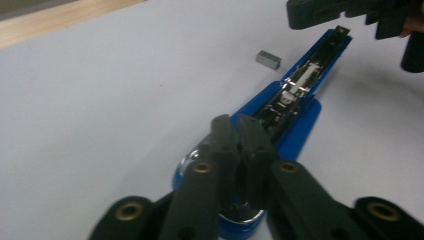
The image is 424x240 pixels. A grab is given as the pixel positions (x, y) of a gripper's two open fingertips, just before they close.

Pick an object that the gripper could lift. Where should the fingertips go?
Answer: [[244, 45], [294, 78]]

